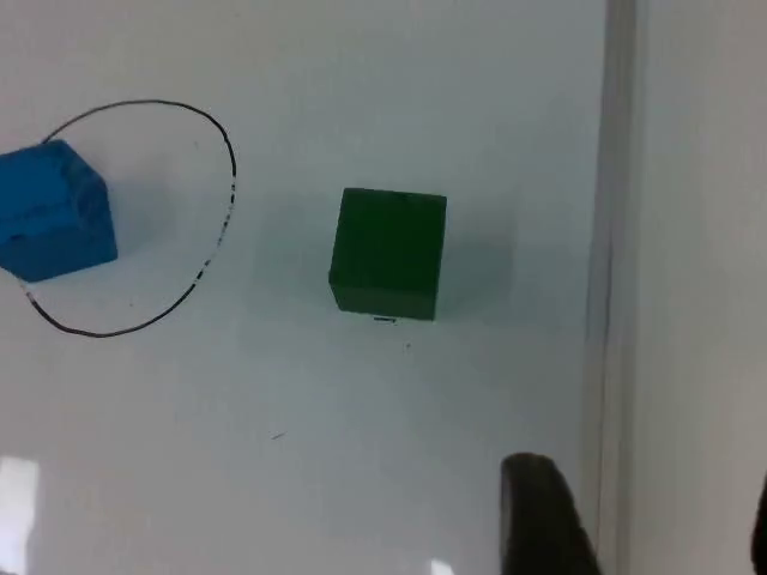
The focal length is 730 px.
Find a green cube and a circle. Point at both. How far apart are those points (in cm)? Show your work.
Green cube: pixel (388, 252), depth: about 32.8 cm
Circle: pixel (228, 199), depth: about 40.0 cm
Difference in the image plane: about 9.4 cm
Depth difference = 40.0 - 32.8 = 7.2 cm
Total distance = sqrt(difference in the image plane^2 + depth difference^2) = sqrt(9.4^2 + 7.2^2) = 11.8 cm
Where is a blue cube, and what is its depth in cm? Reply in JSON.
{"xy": [54, 211], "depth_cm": 34.8}
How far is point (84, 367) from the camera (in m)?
0.38
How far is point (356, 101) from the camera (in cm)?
41.4
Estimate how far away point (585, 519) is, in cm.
33.6
